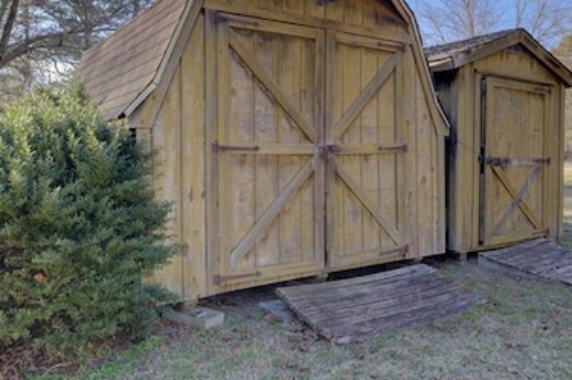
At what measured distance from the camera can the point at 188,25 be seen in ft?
13.8

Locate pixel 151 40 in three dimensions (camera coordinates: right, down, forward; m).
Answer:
(-1.24, -1.41, 4.89)

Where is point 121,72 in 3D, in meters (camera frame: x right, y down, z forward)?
(-1.67, -1.23, 5.44)

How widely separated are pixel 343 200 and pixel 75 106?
2519 mm

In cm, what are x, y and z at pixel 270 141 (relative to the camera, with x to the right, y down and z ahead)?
(-12, -45, 466)

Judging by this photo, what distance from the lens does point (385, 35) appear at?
522cm

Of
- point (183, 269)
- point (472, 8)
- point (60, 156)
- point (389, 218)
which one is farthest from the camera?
point (472, 8)

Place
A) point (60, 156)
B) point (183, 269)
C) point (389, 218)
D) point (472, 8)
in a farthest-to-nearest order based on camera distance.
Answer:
point (472, 8) > point (389, 218) > point (183, 269) > point (60, 156)

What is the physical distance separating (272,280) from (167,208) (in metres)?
1.39

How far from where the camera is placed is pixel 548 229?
697 cm

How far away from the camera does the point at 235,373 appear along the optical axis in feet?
11.2

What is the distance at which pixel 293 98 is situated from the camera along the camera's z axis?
4.73 m

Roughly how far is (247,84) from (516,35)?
3.75 meters

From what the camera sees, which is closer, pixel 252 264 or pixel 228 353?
pixel 228 353

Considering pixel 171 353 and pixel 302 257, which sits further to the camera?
pixel 302 257

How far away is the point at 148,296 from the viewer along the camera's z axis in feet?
12.1

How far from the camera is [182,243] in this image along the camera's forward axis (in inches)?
166

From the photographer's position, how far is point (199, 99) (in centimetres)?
431

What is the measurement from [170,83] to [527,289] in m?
4.01

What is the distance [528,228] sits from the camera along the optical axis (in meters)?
6.71

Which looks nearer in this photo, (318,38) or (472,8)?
(318,38)

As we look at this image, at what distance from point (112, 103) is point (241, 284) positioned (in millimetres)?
1972

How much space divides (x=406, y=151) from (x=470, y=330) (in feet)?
6.98
